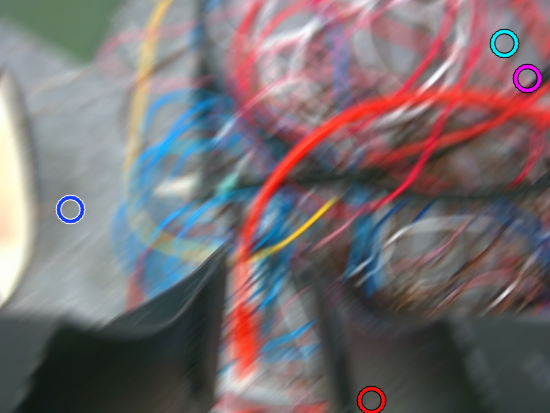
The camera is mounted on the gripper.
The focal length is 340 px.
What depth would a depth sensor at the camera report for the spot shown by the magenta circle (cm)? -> 16.1
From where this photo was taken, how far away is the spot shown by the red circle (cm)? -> 6.1
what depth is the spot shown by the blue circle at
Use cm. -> 23.2
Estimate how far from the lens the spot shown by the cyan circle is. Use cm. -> 16.6
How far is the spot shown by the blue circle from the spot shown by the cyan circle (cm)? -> 27.7
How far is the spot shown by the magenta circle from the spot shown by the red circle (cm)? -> 17.4
